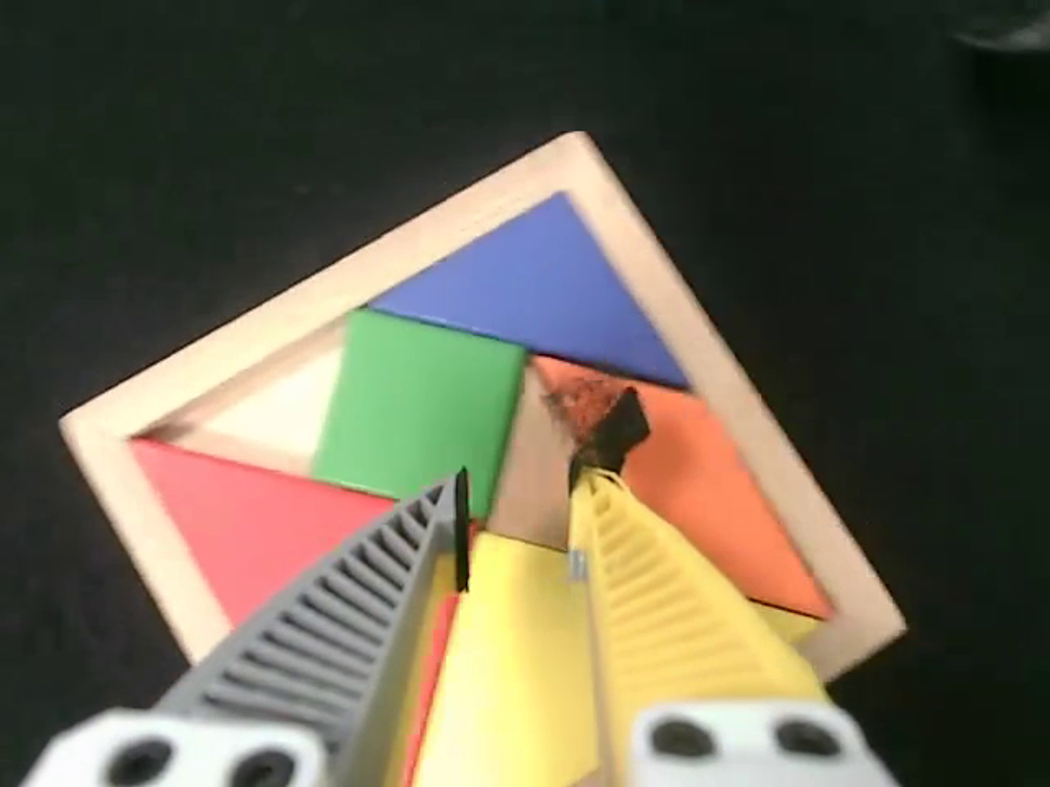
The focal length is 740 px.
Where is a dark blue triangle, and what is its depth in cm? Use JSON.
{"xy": [535, 297], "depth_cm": 15.5}
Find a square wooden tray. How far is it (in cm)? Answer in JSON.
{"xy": [717, 386], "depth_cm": 15.3}
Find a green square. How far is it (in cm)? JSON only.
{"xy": [417, 407], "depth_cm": 14.8}
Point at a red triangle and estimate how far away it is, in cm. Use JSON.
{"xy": [246, 517], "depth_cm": 14.3}
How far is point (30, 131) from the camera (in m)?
0.160
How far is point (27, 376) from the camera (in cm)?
15.2
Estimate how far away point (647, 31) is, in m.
0.166
